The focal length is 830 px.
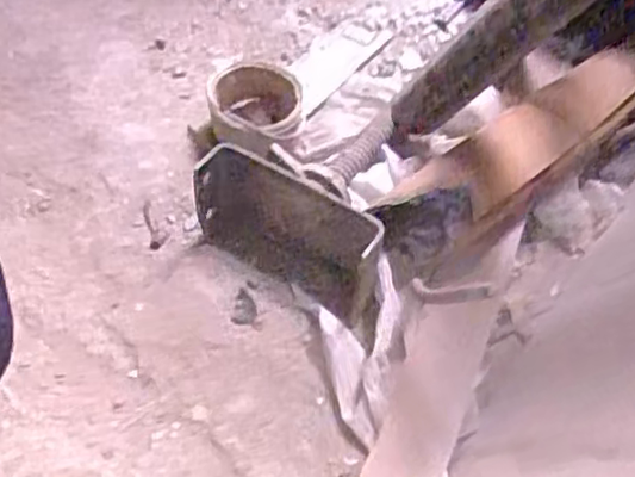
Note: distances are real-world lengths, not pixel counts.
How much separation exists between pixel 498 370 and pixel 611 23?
0.342 meters

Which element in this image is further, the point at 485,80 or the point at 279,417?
the point at 485,80

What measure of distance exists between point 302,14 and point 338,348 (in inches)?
17.66

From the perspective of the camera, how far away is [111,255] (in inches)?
28.58

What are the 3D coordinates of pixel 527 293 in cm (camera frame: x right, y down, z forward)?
(17.9, 4.7, 71.1)

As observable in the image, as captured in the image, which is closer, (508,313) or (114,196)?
(508,313)

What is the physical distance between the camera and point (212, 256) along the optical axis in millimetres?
726

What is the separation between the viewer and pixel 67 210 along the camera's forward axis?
0.759 metres

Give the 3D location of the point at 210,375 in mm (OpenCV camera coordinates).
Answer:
(-86, 109, 659)

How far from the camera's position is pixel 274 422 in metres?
0.635

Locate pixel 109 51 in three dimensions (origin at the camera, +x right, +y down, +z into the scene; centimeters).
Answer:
(-23.0, -20.6, 91.1)

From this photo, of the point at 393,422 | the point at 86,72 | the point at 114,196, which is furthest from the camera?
the point at 86,72

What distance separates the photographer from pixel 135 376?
2.166 feet

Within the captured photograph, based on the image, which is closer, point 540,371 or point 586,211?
point 540,371

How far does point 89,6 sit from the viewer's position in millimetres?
968

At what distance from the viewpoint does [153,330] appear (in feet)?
2.245

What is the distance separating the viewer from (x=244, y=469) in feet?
2.004

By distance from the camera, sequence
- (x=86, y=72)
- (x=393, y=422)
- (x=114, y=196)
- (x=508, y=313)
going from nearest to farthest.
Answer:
1. (x=393, y=422)
2. (x=508, y=313)
3. (x=114, y=196)
4. (x=86, y=72)

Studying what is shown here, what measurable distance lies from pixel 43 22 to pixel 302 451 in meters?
0.622

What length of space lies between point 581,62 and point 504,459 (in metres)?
0.402

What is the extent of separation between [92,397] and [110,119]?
1.038 ft

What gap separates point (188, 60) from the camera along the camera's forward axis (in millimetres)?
894

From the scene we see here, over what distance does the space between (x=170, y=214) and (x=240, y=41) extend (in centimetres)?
26.1
